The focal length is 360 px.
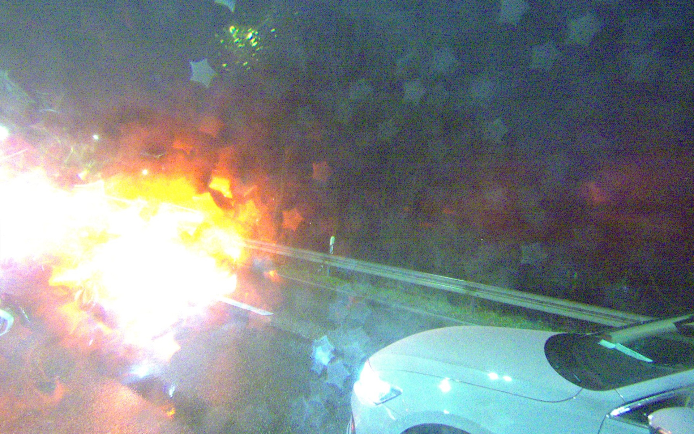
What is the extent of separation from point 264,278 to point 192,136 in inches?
1292

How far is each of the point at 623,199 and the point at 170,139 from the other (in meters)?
36.1

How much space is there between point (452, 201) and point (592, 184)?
5.16m

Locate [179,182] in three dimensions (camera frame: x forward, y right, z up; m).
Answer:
(22.25, -10.56, 2.63)

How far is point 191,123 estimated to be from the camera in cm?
3759

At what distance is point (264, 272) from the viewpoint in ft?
34.6

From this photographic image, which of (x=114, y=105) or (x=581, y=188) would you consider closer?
(x=581, y=188)

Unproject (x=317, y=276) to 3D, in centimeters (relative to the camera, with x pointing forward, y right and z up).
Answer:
(1010, -89, -135)

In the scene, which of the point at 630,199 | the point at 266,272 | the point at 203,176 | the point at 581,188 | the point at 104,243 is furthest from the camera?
the point at 203,176

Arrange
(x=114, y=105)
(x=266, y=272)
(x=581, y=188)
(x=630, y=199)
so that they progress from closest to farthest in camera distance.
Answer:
(x=266, y=272), (x=630, y=199), (x=581, y=188), (x=114, y=105)

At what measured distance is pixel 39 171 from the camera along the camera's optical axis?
1620 inches

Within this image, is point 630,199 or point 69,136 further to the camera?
point 69,136

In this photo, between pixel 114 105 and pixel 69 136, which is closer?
pixel 69 136

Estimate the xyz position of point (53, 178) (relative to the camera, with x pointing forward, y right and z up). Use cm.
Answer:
(4195, -3471, 546)

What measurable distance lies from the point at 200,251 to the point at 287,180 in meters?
13.5

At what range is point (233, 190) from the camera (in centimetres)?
2001

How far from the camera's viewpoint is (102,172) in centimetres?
3473

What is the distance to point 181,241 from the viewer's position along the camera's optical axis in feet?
14.5

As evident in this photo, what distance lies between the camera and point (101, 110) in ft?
132

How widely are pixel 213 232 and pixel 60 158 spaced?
162 ft

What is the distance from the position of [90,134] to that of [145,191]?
524 inches

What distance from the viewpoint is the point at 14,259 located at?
5805 mm

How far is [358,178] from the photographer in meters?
15.5
